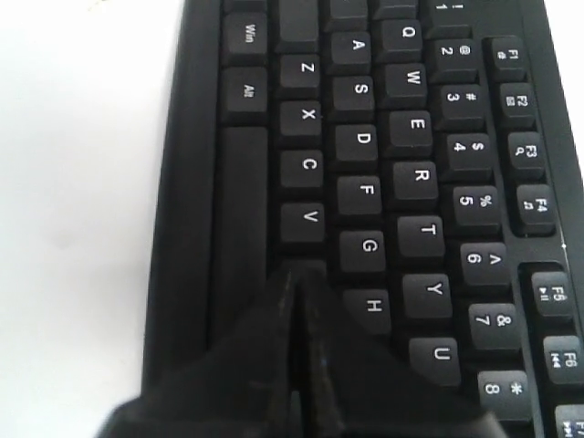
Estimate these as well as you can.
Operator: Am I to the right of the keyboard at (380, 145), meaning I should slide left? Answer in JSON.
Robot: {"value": false}
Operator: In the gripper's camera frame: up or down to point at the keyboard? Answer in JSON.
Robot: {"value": "up"}
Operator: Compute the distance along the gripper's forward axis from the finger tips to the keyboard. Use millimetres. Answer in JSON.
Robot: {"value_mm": 55}
